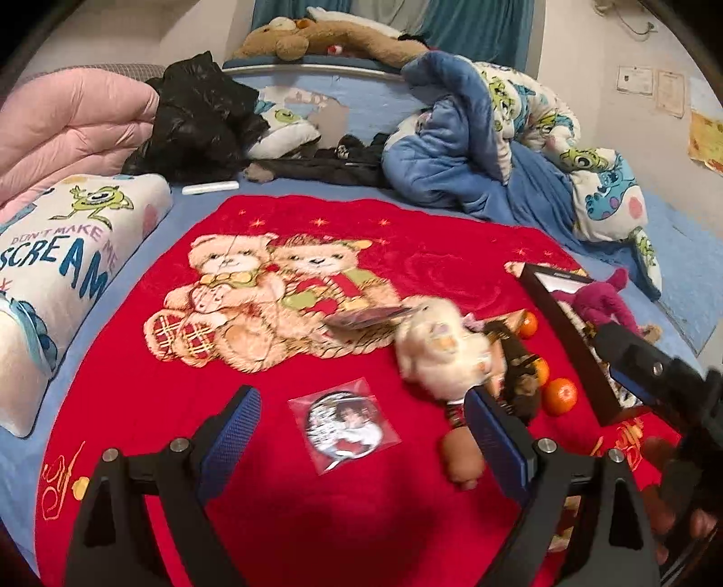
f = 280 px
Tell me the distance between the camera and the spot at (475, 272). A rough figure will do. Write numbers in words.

Forty-five centimetres

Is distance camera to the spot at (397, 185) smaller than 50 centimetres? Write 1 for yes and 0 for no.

0

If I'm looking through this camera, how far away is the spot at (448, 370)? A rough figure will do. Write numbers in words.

Twenty centimetres

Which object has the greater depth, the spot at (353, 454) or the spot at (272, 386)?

The spot at (272, 386)

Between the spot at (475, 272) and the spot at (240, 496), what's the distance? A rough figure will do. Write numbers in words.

Forty-six centimetres

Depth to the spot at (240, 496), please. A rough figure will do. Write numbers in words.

Fourteen centimetres

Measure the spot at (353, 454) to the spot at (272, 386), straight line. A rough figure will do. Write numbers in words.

Nine centimetres

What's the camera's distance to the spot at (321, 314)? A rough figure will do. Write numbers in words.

Twenty-nine centimetres

